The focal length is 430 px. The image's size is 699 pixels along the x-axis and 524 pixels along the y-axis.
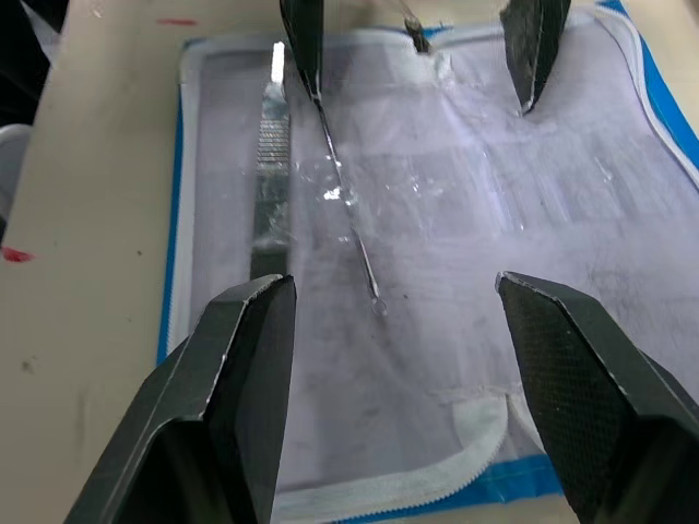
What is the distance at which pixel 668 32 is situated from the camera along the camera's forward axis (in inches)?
7.55

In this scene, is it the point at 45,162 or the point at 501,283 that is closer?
the point at 501,283

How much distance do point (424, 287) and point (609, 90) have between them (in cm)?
11.5

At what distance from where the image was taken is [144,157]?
145 mm

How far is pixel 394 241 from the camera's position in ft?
0.437

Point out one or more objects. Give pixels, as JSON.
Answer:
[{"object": "thin needle-like probe", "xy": [366, 263]}]

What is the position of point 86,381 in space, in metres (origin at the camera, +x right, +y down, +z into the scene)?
(-0.070, 0.033, 0.115)

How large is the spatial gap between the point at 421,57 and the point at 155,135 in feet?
0.346

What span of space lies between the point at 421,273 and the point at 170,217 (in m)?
0.079

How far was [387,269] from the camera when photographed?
5.09 inches

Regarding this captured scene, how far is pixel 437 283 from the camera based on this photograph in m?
0.128

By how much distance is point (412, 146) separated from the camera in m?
0.151

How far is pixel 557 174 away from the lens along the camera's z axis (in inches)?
5.82

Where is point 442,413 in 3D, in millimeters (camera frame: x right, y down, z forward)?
(25, 40, 112)

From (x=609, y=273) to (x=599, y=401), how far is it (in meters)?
0.083

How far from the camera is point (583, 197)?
14.4 centimetres

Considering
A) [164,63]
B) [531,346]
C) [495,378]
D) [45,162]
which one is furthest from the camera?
[164,63]

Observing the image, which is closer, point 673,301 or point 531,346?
point 531,346
